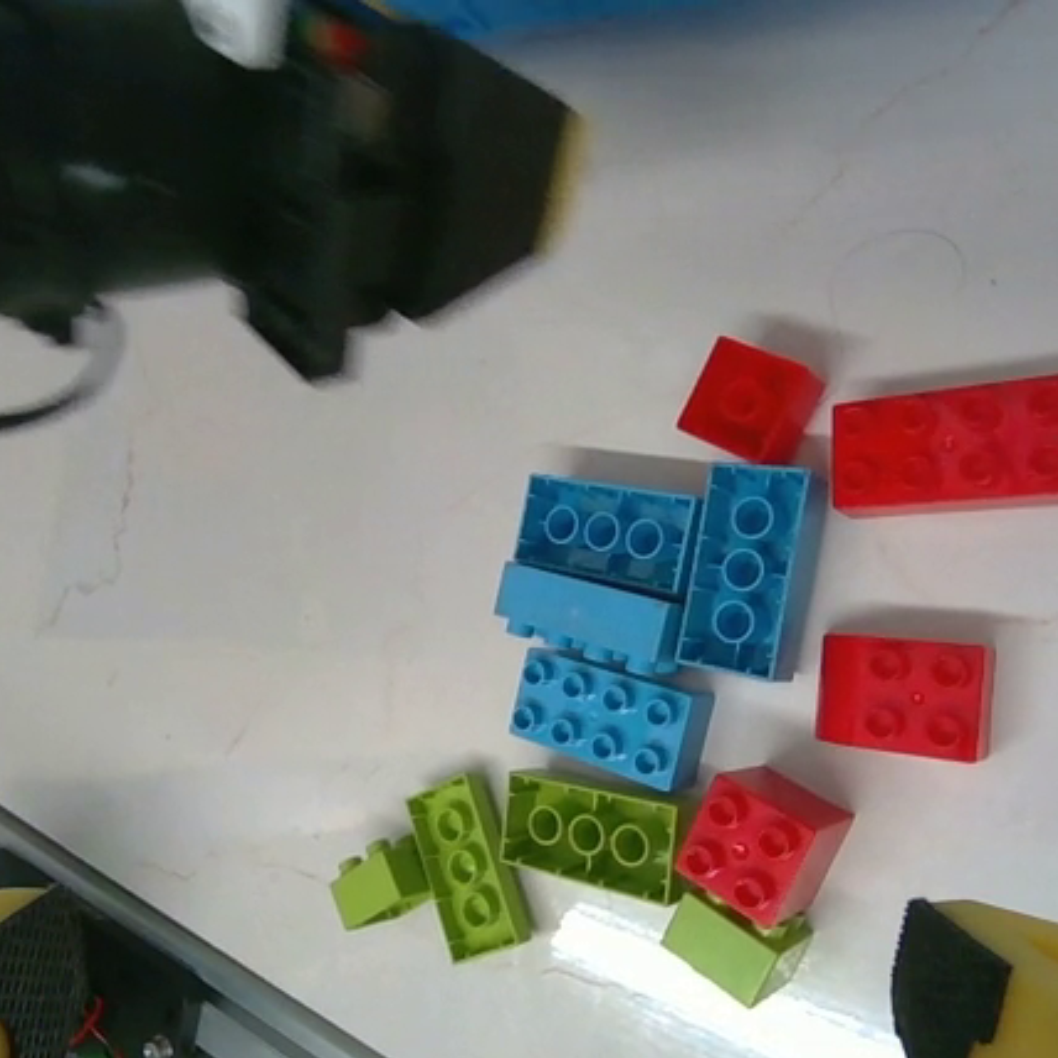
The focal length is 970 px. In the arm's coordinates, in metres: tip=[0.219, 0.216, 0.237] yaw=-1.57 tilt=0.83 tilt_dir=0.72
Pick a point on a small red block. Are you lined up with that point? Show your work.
Small red block: at (893, 693)
Where the gripper would land, going straight down: (944, 791)
Error right in the picture ≈ -0.009 m
Error up in the picture ≈ 0.027 m
Picture right, in the arm's axes = (cos(yaw), sin(yaw)) = (cos(-1.57), sin(-1.57)) = (0.001, -1.000)
Picture up, in the arm's axes = (-sin(yaw), cos(yaw)) = (1.000, 0.001)
Move = error right · picture right + error up · picture up = -0.009 · (0.001, -1.000) + 0.027 · (1.000, 0.001) = (0.027, 0.009) m
New position = tip + move = (0.219, 0.216) + (0.027, 0.009) = (0.246, 0.225) m
Length of the move = √(0.027² + 0.009²) = 0.028 m
Lined up (within 0.02 m)? 0.028 ≥ 0.02, so no
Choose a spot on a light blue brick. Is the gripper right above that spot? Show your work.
Light blue brick: at (762, 520)
Where the gripper would land, going straight down: (944, 791)
Error right in the picture ≈ -0.045 m
Error up in the picture ≈ 0.080 m
Picture right, in the arm's axes = (cos(yaw), sin(yaw)) = (cos(-1.57), sin(-1.57)) = (0.001, -1.000)
Picture up, in the arm's axes = (-sin(yaw), cos(yaw)) = (1.000, 0.001)
Move = error right · picture right + error up · picture up = -0.045 · (0.001, -1.000) + 0.080 · (1.000, 0.001) = (0.080, 0.045) m
New position = tip + move = (0.219, 0.216) + (0.080, 0.045) = (0.299, 0.261) m
Length of the move = √(0.080² + 0.045²) = 0.092 m
Lined up (within 0.02 m)? 0.092 ≥ 0.02, so no
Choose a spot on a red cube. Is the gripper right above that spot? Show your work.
Red cube: at (752, 401)
Where the gripper would land, going straight down: (944, 791)
Error right in the picture ≈ -0.045 m
Error up in the picture ≈ 0.116 m
Picture right, in the arm's axes = (cos(yaw), sin(yaw)) = (cos(-1.57), sin(-1.57)) = (0.001, -1.000)
Picture up, in the arm's axes = (-sin(yaw), cos(yaw)) = (1.000, 0.001)
Move = error right · picture right + error up · picture up = -0.045 · (0.001, -1.000) + 0.116 · (1.000, 0.001) = (0.116, 0.045) m
New position = tip + move = (0.219, 0.216) + (0.116, 0.045) = (0.335, 0.261) m
Length of the move = √(0.116² + 0.045²) = 0.124 m
Lined up (within 0.02 m)? 0.124 ≥ 0.02, so no
